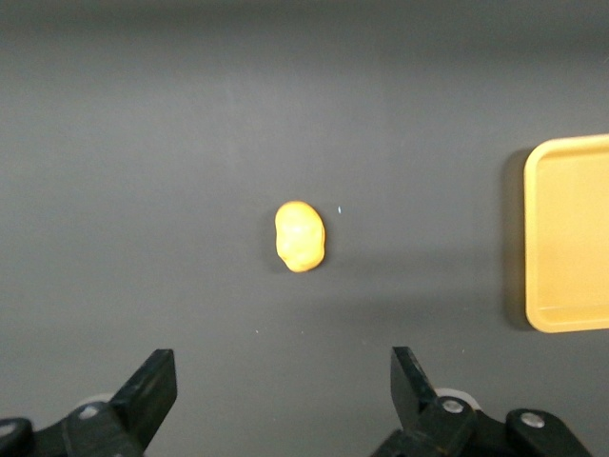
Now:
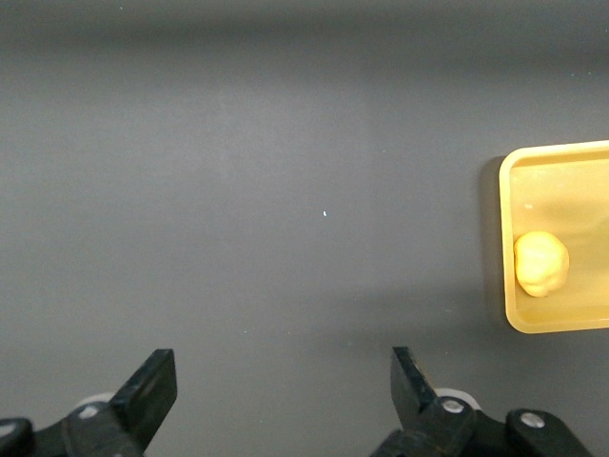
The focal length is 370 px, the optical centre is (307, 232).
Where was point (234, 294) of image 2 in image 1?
[245, 294]
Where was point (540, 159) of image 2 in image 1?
[568, 151]
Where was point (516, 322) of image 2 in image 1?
[536, 321]
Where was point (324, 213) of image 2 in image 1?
[339, 209]
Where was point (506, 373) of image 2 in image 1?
[524, 371]
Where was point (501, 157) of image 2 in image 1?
[527, 150]
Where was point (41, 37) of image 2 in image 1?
[29, 18]
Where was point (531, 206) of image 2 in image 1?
[557, 201]
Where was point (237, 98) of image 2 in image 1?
[245, 86]
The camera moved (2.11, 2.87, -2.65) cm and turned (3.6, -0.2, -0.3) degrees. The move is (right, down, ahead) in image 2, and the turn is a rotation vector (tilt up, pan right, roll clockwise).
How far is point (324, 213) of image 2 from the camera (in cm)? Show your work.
Same point in image 1: (339, 209)
Lens distortion: small
Without the rotation = (339, 209) rotated by (-3.6, 0.2, 0.3) degrees = (340, 232)
Disparity in y = 232 − 213 = 19 px
Pixels from centre = 232 − 232 = 0 px
Depth = (focal length × move down − pixels from centre × move ahead) / disparity = (370 × 2.87 − 0 × (-2.65)) / 19 = (1061.9 − 0) / 19 = 1061.9 / 19 = 55.9 cm
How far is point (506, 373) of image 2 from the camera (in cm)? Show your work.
Same point in image 1: (524, 371)
Lens distortion: small
Without the rotation = (524, 371) rotated by (-3.6, 0.2, 0.3) degrees = (531, 400)
Disparity in y = 400 − 373 = 27 px
Pixels from centre = 400 − 232 = 168 px
Depth = (focal length × move down − pixels from centre × move ahead) / disparity = (370 × 2.87 − 168 × (-2.65)) / 27 = (1061.9 − (-445.2)) / 27 = 1507.1 / 27 = 55.8 cm
